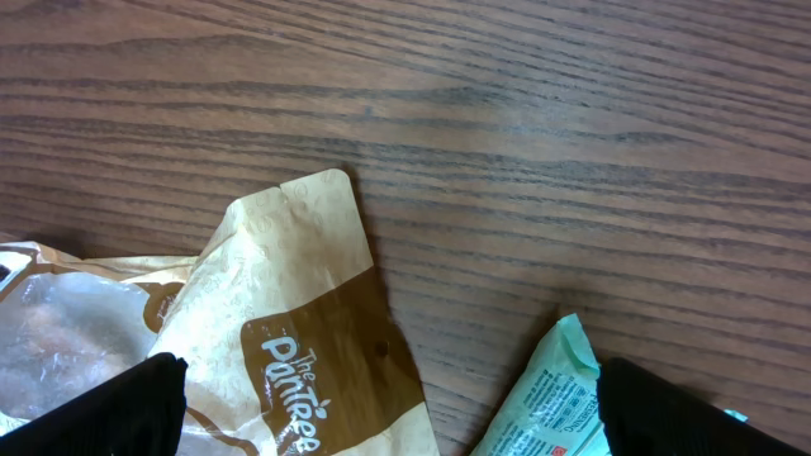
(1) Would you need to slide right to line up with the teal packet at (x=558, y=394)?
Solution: yes
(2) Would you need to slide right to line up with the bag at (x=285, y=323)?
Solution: no
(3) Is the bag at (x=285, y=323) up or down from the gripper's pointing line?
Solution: down
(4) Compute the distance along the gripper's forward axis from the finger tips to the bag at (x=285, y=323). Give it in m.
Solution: about 0.052 metres
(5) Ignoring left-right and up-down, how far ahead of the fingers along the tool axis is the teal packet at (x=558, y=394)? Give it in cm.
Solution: about 4.3 centimetres
